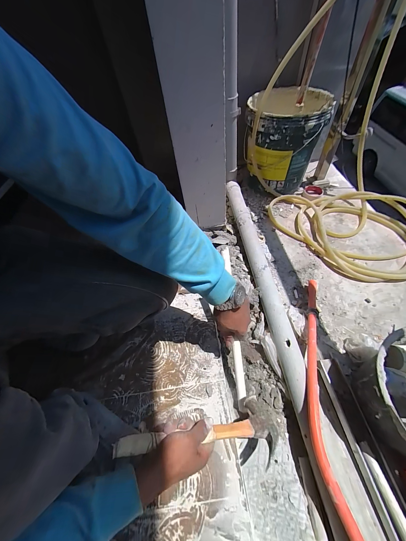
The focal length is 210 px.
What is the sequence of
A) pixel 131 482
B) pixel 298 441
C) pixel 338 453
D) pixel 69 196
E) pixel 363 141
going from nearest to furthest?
pixel 69 196
pixel 131 482
pixel 338 453
pixel 298 441
pixel 363 141

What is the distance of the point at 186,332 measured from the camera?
1.904 ft

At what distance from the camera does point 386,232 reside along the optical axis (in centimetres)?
78.3

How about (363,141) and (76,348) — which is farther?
(363,141)

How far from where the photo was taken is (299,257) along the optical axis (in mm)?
761

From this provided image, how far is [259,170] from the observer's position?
876mm

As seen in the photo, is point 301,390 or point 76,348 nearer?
point 301,390

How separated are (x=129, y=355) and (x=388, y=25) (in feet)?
4.038

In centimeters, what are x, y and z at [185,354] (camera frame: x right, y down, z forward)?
(-4.7, 22.4, 55.0)

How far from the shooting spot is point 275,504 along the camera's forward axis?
39.1 cm

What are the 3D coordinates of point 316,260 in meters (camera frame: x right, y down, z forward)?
(0.410, -0.037, 0.745)

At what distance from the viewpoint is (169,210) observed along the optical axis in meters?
0.312

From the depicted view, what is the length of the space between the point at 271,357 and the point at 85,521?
0.432m

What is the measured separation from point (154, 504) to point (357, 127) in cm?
124.8

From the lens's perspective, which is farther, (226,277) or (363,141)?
(363,141)

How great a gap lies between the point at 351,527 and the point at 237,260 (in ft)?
2.025

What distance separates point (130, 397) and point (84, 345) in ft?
0.631

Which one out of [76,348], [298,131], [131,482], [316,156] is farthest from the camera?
[316,156]

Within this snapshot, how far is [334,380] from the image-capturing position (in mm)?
493

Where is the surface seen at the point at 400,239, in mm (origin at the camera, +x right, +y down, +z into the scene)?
(723, -114, 753)

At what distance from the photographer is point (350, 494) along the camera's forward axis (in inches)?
14.69

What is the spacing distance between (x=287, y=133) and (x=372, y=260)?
1.767 ft

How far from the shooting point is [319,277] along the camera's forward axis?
709 mm
